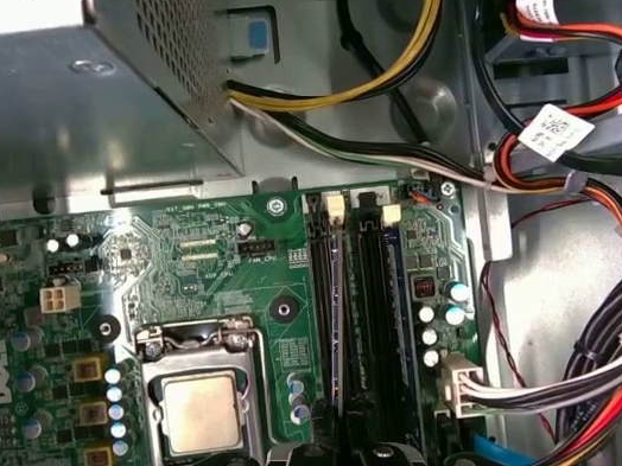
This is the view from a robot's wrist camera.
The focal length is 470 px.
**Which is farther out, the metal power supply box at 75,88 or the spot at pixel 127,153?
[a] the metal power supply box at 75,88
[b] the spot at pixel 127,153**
b

